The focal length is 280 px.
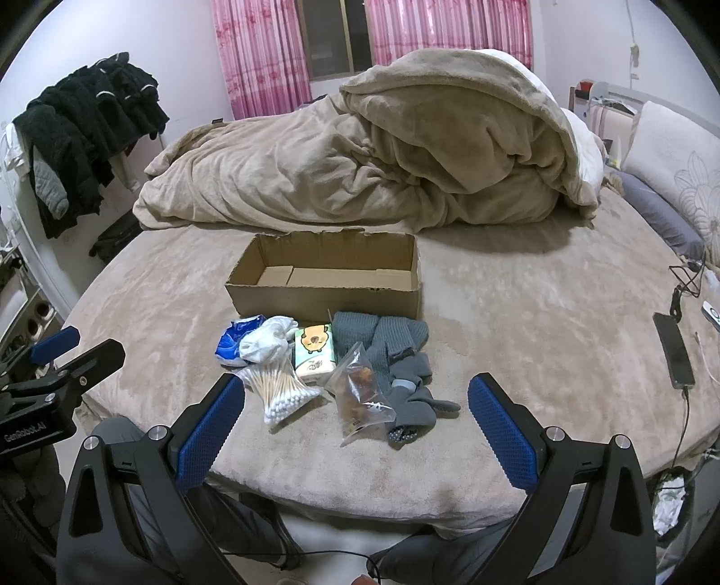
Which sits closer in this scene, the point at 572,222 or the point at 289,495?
the point at 289,495

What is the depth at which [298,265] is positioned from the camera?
17.68 inches

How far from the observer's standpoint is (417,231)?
1.679 ft

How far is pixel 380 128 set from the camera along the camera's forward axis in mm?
452

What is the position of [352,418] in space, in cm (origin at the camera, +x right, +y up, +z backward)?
(-0.3, -11.8, -24.8)

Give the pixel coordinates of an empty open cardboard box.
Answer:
(329, 281)

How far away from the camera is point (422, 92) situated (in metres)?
0.309

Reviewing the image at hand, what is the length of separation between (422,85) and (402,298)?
0.991 feet

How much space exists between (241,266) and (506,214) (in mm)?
505

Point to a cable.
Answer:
[686,417]

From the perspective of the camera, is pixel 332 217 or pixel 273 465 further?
pixel 332 217

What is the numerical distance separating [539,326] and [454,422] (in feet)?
0.621

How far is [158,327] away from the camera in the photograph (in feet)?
1.273

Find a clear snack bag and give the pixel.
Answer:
[360, 396]

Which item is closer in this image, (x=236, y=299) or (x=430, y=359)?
(x=430, y=359)

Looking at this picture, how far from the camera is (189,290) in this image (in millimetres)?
452

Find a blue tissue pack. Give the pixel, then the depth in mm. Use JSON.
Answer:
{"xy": [231, 343], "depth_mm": 329}

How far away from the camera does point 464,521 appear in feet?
0.637

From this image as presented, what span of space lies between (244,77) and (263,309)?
2977 mm

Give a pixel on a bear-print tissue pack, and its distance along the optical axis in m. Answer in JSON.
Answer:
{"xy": [314, 353], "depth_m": 0.307}

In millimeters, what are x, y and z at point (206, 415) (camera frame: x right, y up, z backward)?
(-51, -41, -78)

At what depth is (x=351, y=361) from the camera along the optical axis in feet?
0.882
